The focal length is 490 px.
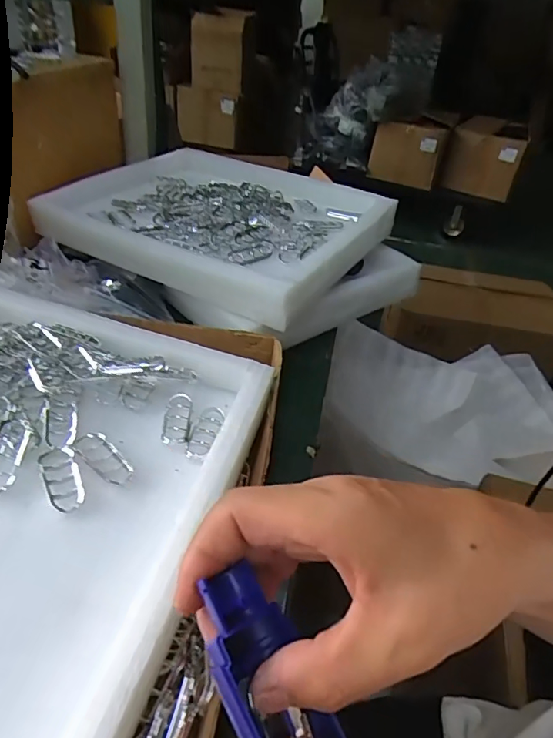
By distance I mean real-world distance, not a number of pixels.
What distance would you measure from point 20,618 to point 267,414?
207mm

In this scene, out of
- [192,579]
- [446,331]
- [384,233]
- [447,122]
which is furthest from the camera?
[447,122]

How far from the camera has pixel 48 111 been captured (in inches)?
21.95

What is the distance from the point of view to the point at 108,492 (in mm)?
307

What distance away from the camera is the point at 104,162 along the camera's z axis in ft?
2.269

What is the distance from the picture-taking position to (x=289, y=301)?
0.458 metres

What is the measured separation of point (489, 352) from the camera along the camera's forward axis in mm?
1147

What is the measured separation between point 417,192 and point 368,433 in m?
2.016

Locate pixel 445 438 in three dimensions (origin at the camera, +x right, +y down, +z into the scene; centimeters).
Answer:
(33.6, 13.9, 97.8)

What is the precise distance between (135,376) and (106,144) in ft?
1.473

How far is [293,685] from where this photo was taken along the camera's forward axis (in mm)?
177

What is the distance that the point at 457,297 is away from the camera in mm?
1603

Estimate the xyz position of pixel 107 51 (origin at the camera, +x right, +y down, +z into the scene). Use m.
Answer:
(-0.236, -0.443, 0.687)

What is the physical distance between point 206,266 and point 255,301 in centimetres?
6.1

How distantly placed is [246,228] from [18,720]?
47.6 cm

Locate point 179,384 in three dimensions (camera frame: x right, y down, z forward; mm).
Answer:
(-77, 12, 392)

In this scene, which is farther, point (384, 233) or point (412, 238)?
point (412, 238)

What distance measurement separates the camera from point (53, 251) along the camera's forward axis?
1.752 ft

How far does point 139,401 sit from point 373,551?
0.812 feet

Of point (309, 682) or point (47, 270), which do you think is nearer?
point (309, 682)

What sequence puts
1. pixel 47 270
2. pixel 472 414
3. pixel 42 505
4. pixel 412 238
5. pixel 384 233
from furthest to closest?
1. pixel 412 238
2. pixel 472 414
3. pixel 384 233
4. pixel 47 270
5. pixel 42 505

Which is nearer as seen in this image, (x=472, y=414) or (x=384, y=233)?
(x=384, y=233)

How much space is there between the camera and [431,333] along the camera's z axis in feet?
5.133
